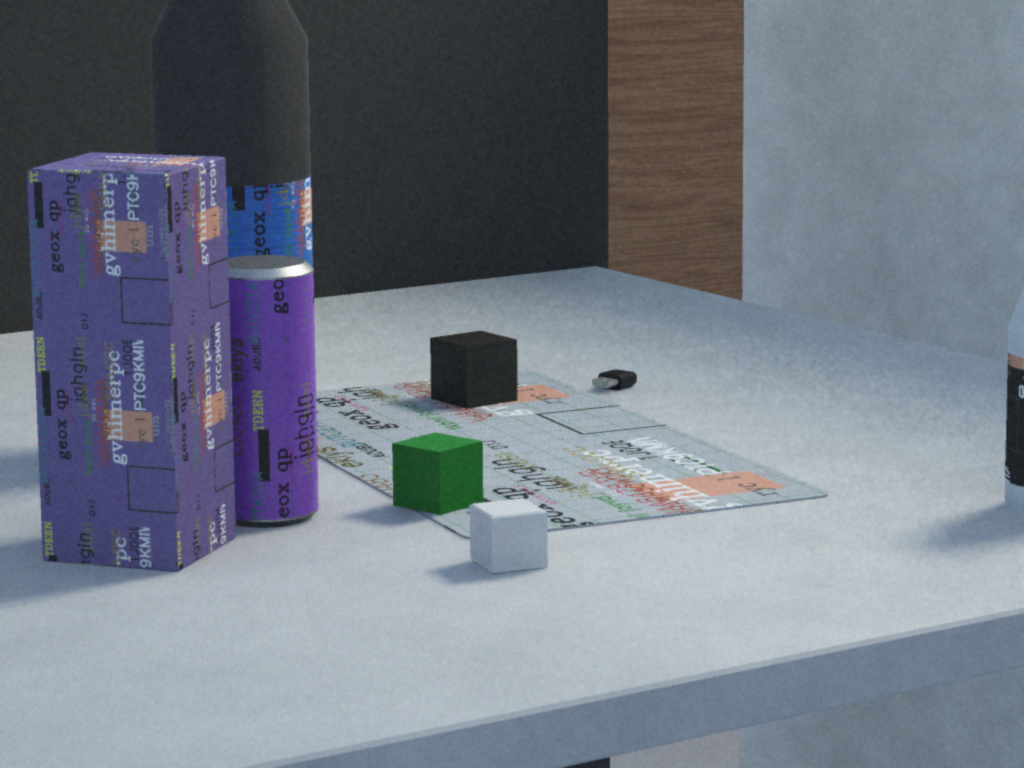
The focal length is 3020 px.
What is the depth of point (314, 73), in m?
2.185
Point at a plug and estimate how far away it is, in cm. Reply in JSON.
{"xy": [615, 379], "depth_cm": 187.6}
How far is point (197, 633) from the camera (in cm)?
136.0
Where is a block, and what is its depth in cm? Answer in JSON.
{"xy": [437, 473], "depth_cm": 156.1}
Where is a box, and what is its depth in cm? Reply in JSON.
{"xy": [132, 359], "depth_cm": 144.8}
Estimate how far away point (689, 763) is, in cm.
372.1
